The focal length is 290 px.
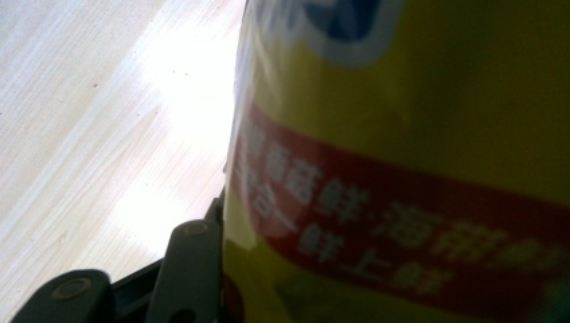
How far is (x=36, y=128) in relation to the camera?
189 millimetres

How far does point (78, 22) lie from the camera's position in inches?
6.78

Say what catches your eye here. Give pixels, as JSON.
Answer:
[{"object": "bag", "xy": [403, 167]}]

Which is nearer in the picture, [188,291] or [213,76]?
[188,291]

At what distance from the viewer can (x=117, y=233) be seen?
288 millimetres

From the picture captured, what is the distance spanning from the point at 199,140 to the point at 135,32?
0.126m

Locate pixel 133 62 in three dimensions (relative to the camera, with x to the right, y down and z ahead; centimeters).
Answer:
(-11.1, -7.3, 21.4)

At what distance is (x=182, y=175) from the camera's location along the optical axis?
0.315 meters

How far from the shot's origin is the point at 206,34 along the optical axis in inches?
9.84

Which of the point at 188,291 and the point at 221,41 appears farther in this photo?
the point at 221,41

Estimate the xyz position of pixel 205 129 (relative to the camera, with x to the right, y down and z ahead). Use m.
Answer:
(-0.083, -0.033, 0.306)

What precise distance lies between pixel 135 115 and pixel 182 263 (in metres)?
0.200

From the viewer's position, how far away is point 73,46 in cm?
17.7

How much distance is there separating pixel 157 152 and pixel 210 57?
10.1cm

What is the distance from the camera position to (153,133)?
25.9cm

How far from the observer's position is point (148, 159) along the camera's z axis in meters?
0.269

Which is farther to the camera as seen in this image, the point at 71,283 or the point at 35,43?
the point at 35,43

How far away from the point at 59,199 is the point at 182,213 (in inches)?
5.47
